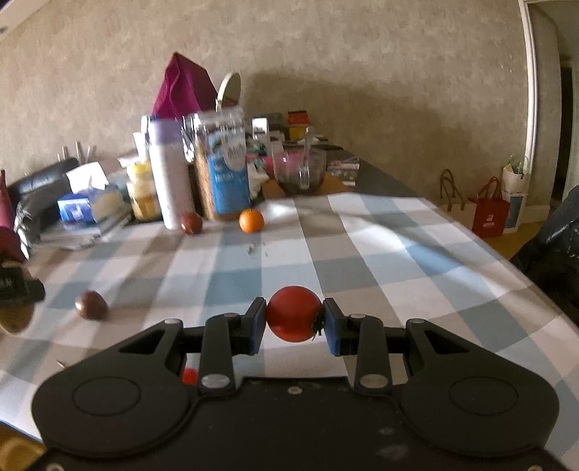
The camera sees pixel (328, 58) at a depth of 1286 millimeters.
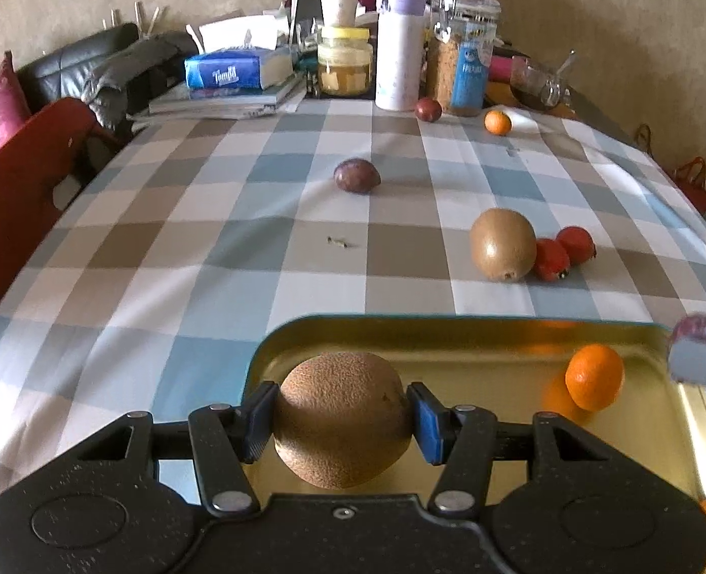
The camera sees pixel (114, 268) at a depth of 281 millimeters.
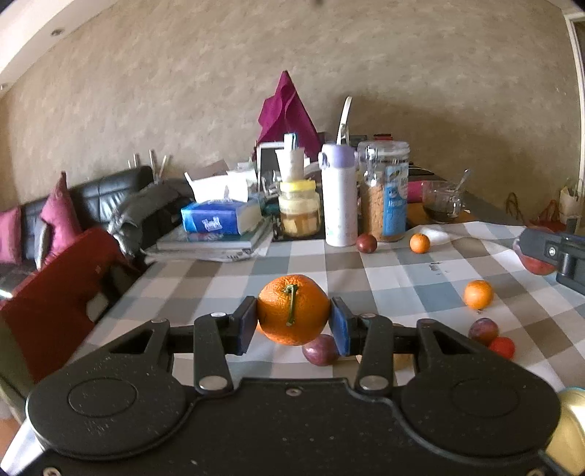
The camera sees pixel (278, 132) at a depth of 888 millimeters.
